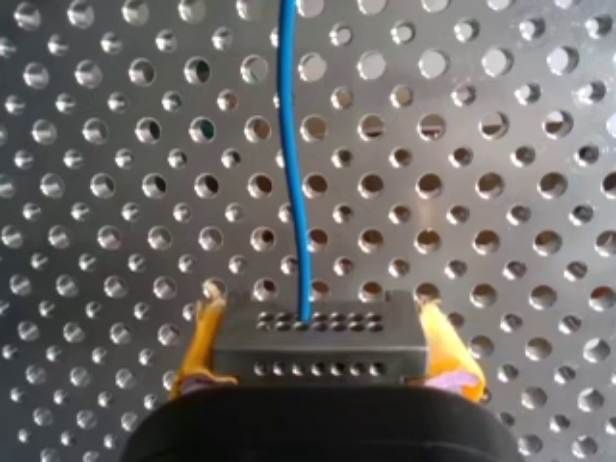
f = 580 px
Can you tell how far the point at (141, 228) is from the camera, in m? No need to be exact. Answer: Looks like 0.22 metres.
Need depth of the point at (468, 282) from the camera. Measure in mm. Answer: The point at (468, 282) sits about 209 millimetres away.
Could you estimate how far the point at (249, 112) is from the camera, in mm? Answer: 204 millimetres, roughly.
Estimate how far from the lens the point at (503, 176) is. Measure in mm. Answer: The depth is 198 millimetres.
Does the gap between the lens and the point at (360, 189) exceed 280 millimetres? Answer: No.
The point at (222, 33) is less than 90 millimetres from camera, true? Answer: No.
